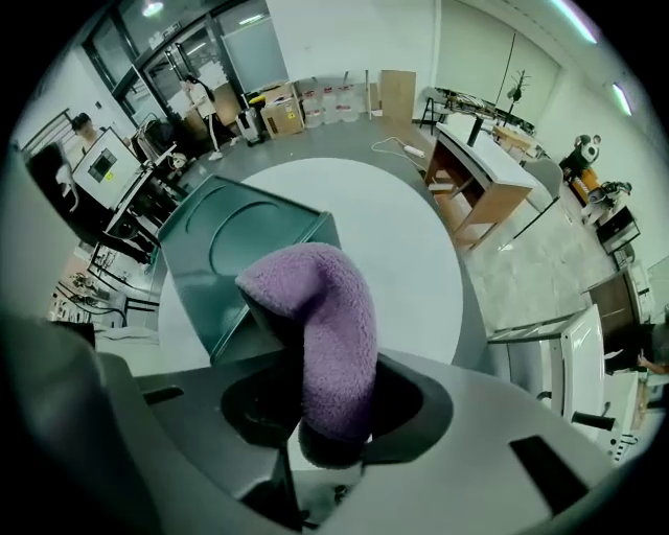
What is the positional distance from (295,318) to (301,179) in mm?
274

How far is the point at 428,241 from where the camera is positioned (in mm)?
177

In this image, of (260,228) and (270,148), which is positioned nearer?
(260,228)

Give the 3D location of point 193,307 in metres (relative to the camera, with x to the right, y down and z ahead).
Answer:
(-0.128, 0.035, 0.109)

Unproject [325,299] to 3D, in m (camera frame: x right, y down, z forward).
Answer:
(-0.006, 0.015, 0.075)

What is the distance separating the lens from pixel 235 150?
1978 millimetres

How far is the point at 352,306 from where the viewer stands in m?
0.071

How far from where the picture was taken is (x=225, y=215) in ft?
0.496

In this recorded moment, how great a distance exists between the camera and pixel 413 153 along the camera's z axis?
1413mm

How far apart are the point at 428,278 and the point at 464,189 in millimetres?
1191

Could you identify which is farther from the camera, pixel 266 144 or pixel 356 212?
pixel 266 144

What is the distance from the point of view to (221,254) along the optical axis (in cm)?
12.9

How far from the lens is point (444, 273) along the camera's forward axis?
158mm

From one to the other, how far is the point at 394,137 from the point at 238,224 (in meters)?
2.224

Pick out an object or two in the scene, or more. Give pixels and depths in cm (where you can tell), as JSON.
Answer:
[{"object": "wooden desk", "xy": [480, 157]}, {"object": "purple fleece cloth", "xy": [324, 335], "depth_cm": 7.3}]

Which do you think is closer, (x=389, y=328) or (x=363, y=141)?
(x=389, y=328)

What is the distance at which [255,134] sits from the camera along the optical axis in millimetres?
1740

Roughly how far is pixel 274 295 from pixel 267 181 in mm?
313
